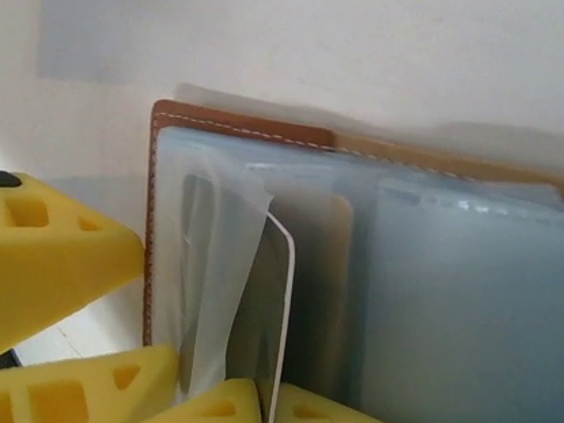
Depth of the spot at pixel [110, 37] from the viewer? Measure in centimetres.

16.2 cm

Depth of the spot at pixel [144, 142] from the viewer? Measure in centimetres.

15.0 cm

Depth of the spot at pixel [103, 357] from the viewer? Measure in centimetres.

10.8 cm

